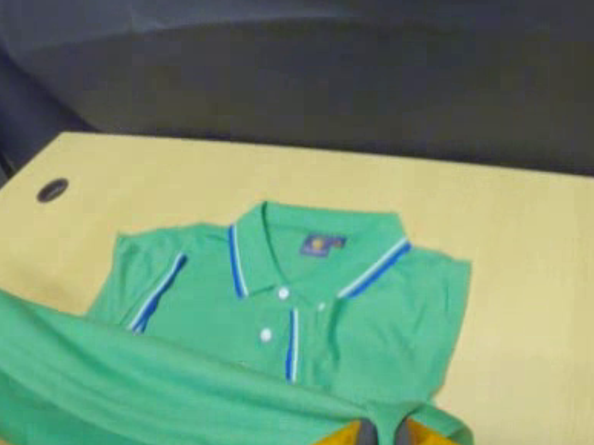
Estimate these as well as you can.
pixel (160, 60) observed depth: 60 cm
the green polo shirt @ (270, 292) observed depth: 43 cm
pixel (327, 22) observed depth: 46 cm
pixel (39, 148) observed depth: 90 cm
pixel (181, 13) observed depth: 53 cm
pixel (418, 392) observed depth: 32 cm
